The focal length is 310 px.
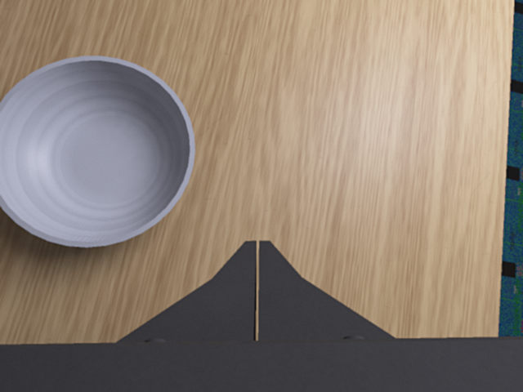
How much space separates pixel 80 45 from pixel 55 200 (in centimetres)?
11.1

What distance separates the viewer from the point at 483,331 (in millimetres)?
225

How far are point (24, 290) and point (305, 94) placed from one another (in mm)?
229

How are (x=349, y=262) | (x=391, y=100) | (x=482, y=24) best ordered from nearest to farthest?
1. (x=349, y=262)
2. (x=391, y=100)
3. (x=482, y=24)

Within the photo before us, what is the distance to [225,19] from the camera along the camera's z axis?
0.762 ft

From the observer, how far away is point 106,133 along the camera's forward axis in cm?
20.4

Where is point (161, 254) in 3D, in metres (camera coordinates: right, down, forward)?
(-0.066, 0.039, 0.201)

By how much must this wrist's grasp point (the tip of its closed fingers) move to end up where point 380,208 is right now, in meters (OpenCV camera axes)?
(0.090, -0.007, 0.122)

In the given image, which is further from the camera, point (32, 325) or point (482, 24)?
point (482, 24)

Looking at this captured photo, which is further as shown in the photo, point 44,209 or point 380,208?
point 380,208

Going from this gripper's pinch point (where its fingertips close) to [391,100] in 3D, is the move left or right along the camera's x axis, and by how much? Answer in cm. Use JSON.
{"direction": "right", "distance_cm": 10.4}

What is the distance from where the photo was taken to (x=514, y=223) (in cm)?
120.6

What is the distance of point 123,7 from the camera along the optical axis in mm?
222

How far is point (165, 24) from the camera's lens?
0.225m

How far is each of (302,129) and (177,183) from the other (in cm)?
10.1

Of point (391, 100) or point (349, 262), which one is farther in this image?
point (391, 100)

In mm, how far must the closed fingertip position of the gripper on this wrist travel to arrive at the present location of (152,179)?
124

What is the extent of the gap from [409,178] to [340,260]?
8.4 centimetres

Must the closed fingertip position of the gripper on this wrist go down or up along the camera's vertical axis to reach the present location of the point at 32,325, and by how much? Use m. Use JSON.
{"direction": "down", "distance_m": 0.062}

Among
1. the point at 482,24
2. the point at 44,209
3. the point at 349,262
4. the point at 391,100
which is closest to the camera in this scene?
the point at 44,209

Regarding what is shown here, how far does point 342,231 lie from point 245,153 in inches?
3.55

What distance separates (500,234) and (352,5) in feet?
0.713

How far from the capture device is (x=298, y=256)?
21.4 cm

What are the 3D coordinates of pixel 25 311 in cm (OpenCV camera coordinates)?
(-14.3, 7.0, 18.6)

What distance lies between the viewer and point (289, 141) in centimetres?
22.5

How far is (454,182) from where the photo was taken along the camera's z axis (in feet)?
0.786

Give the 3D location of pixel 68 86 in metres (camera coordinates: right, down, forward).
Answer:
(-0.120, -0.069, 0.191)
